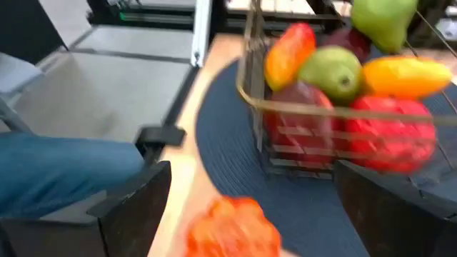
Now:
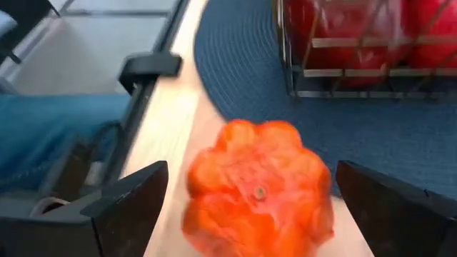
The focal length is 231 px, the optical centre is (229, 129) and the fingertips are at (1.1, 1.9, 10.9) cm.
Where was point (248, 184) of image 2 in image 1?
[227, 244]
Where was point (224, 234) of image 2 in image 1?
out of view
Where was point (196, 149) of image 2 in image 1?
[193, 211]
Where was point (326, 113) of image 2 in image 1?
[288, 187]
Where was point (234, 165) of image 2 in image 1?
[218, 229]
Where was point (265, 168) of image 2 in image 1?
[238, 233]
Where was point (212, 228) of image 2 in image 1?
out of view
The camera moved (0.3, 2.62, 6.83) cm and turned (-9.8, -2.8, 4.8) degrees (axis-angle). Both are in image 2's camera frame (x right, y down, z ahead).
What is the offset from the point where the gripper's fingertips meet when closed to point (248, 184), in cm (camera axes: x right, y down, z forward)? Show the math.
In image 1: (227, 244)
Lens distortion: small
Corrected for the turn = (227, 244) rotated by (9.8, 2.8, -4.8) degrees = (246, 198)
Shift in y = 198 - 184 = 14 px
Pixels from centre = 198 - 129 = 69 px
Depth = (focal length · move down - pixels from centre · move ahead) / shift = (231 · 2.62 - 69 · 6.83) / 14 = (605.22 - 471.27) / 14 = 133.95 / 14 = 9.6 cm
Right of the camera = (x - centre x) · depth / focal length = (248 - 229) · 9.6 / 231 = 0.8 cm
Down from the camera = (y - centre y) · depth / focal length = (184 - 129) · 9.6 / 231 = 2.3 cm
From the fingertips = (right, down, depth) - fingertips = (0.8, 2.3, 9.6) - (1.1, 1.9, 10.9) = (-0.3, 0.4, -1.3) cm
Between the fingers? yes
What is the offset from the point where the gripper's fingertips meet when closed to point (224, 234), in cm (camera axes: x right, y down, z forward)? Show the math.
In image 1: out of view, so can't triangulate
Depth ≈ 9.1 cm
Right of the camera = (x - centre x) · depth / focal length = (224 - 229) · 9.1 / 231 = -0.2 cm
Down from the camera = (y - centre y) · depth / focal length = (234 - 129) · 9.1 / 231 = 4.1 cm
From the fingertips = (right, down, depth) - fingertips = (-0.2, 4.1, 9.1) - (1.1, 1.9, 10.9) = (-1.3, 2.2, -1.8) cm
Between the fingers? maybe
